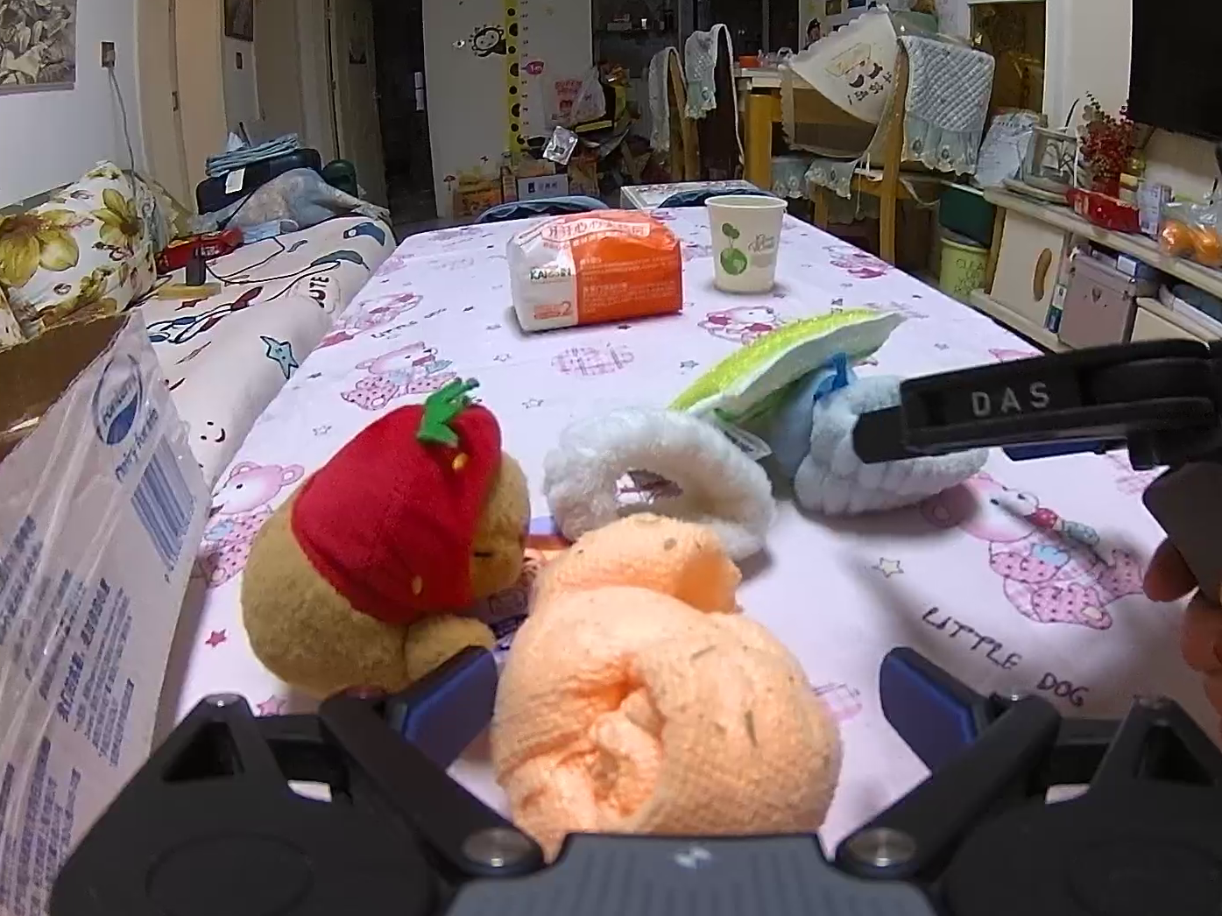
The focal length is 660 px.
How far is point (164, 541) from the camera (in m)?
0.182
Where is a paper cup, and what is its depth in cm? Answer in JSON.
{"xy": [744, 243], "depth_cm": 48.5}
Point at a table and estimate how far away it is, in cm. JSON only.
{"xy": [958, 589], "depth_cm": 22.2}
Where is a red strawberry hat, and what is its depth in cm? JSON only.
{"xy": [389, 537], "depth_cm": 14.4}
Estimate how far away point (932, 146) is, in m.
1.608
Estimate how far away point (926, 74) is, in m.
1.466
